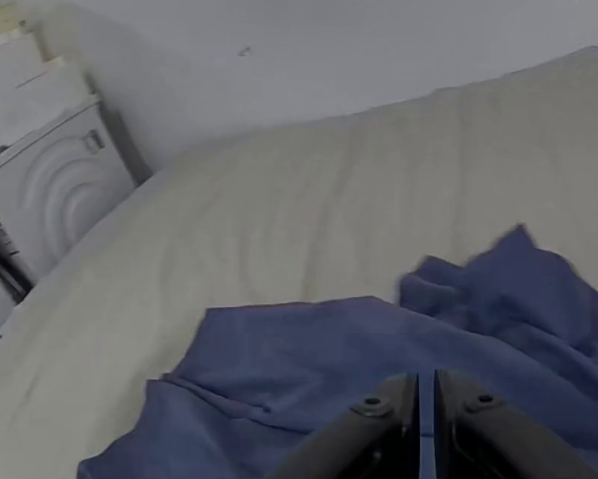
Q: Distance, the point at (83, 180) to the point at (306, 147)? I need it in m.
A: 0.83 meters
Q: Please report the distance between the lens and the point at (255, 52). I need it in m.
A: 1.25 meters
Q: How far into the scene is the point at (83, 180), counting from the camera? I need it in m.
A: 1.36 meters
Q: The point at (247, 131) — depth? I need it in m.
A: 1.43 meters
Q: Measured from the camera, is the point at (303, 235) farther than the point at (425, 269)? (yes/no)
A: yes
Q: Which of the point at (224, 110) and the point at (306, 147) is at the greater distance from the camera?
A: the point at (224, 110)
